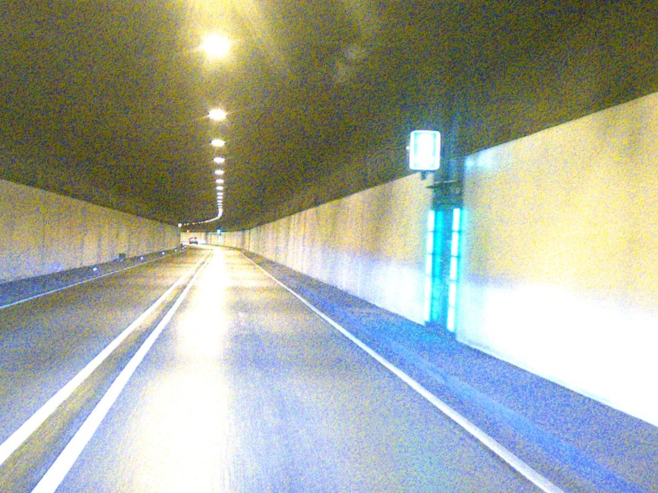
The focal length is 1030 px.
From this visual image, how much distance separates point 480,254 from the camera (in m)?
14.4

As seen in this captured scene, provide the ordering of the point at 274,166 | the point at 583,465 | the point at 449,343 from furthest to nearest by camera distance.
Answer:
the point at 274,166 > the point at 449,343 > the point at 583,465

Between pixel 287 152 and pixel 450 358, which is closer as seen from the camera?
pixel 450 358

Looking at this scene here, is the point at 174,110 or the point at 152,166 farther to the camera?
the point at 152,166

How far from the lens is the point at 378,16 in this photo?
15777mm

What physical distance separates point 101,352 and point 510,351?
5298 mm

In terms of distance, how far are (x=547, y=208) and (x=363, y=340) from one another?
235 inches

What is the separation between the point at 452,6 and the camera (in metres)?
15.2

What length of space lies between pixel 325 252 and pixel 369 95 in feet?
33.5

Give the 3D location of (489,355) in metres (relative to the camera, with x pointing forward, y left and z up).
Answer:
(13.57, -2.07, -1.35)

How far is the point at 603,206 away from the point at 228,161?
1350 inches

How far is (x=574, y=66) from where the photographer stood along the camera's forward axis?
35.6ft

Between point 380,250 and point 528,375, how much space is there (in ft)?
38.1

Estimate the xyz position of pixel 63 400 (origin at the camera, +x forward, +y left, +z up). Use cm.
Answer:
(951, 249, -138)

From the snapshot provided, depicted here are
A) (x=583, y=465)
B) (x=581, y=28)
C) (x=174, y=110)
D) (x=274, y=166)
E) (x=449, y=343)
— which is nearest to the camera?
(x=583, y=465)

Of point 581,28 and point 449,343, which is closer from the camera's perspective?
point 581,28

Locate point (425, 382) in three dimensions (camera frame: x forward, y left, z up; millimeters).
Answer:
(12018, -1106, -1496)

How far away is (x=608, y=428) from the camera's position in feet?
28.5

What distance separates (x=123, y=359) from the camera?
12970 millimetres

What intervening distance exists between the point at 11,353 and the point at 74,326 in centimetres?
409

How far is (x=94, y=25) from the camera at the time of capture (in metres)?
17.1

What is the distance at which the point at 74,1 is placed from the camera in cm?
1538

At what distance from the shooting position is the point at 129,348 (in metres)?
14.3
